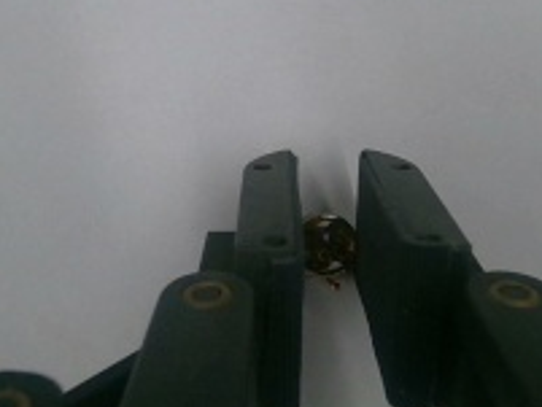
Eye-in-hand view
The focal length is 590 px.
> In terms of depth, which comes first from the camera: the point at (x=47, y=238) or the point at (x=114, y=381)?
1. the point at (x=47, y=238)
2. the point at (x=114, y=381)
2. the point at (x=114, y=381)
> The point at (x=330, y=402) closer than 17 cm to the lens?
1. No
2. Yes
2. Yes
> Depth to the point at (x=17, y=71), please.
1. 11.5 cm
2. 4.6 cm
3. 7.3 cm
1. 11.5 cm
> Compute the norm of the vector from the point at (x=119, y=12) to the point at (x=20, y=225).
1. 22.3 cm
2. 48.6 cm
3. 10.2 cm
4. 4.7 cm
4. 4.7 cm
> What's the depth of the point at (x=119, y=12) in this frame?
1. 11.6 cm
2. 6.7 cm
1. 11.6 cm
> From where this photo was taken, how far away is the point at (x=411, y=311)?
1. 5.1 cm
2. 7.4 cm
2. 7.4 cm
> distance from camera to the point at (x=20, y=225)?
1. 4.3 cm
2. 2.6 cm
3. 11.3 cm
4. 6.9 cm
3. 11.3 cm
